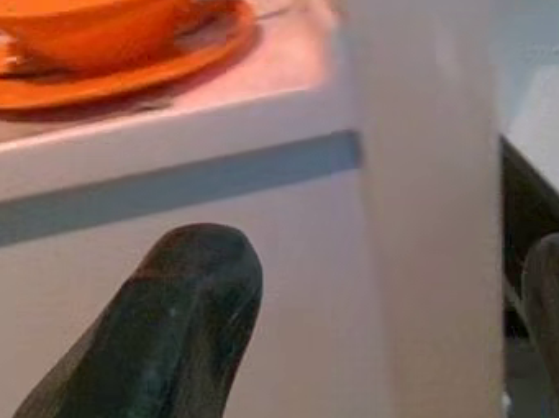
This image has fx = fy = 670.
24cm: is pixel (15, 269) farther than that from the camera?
Yep.
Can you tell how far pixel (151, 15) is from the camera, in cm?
~47.9cm.
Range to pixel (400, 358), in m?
~0.533m.
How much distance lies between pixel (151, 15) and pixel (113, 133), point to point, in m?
~0.113m.
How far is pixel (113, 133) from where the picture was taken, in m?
~0.414m.
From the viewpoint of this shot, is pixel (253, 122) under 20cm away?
Nope.
